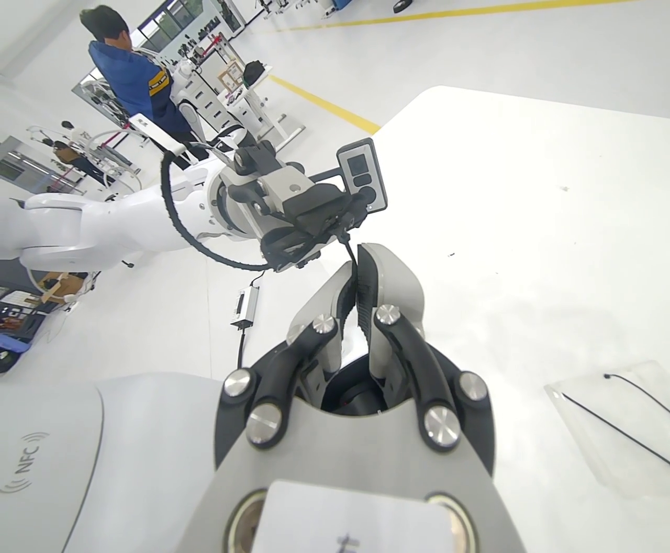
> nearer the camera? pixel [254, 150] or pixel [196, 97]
pixel [254, 150]
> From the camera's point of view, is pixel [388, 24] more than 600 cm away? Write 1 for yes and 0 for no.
0
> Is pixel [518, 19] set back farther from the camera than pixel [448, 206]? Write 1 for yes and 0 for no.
1
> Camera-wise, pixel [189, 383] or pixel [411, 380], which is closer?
pixel [411, 380]
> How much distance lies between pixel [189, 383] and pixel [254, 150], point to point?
32.6 cm
